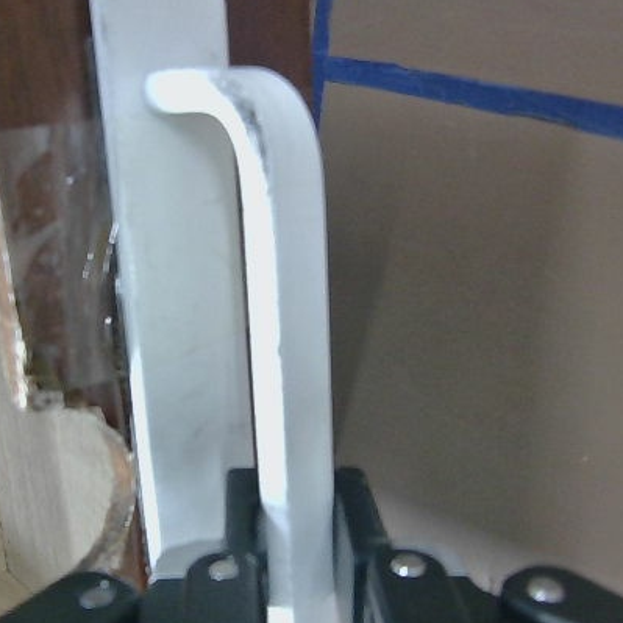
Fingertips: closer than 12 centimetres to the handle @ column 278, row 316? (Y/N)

Y

